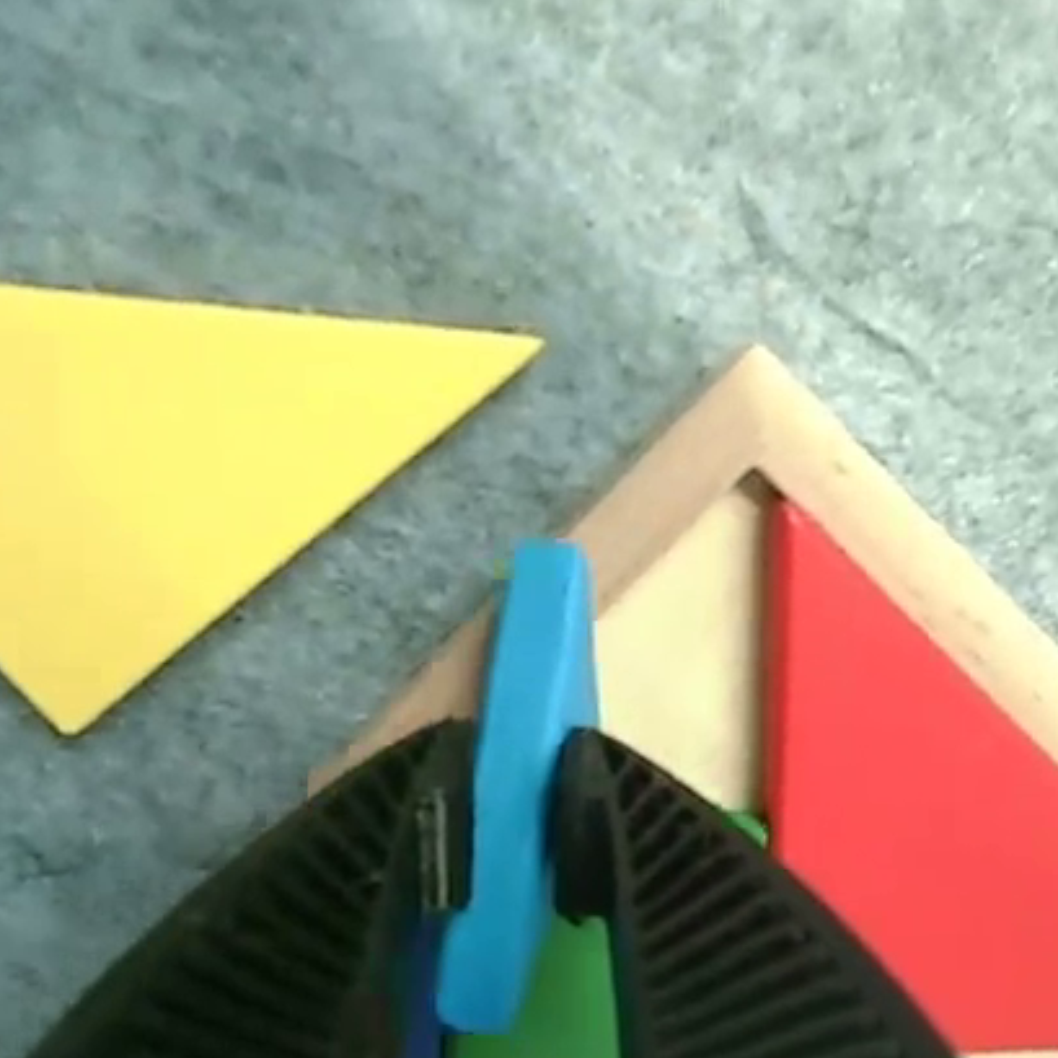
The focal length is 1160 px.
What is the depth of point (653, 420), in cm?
13.5
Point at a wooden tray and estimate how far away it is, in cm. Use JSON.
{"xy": [893, 539], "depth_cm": 12.9}
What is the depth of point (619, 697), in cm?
13.9
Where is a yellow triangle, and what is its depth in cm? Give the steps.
Pixel: (81, 461)
Edge pixels: (94, 720), (136, 298)
Apparent span = sqrt((136 - 94)**2 + (720 - 298)**2) = 424 px
True span ~ 4.6 cm
Depth = focal length * true span / apparent span = 1160 * 4.6 / 424 = 12.6 cm
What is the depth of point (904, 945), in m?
0.138
